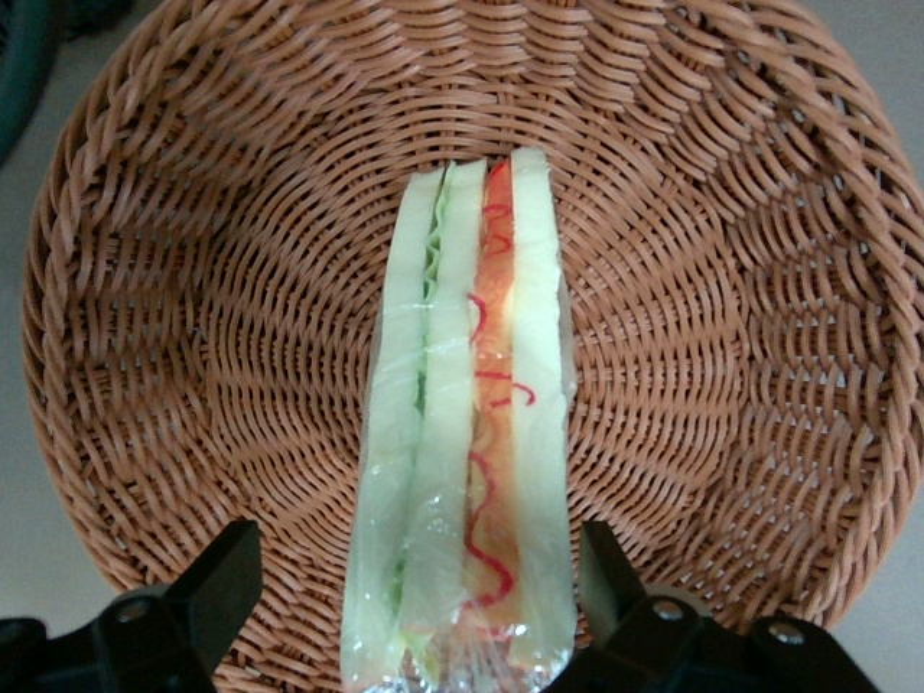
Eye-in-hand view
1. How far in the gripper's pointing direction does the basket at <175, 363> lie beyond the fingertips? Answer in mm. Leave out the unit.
67
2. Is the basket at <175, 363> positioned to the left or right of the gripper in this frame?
left
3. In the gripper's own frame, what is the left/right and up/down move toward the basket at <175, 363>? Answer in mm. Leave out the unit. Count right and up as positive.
(-103, 38)
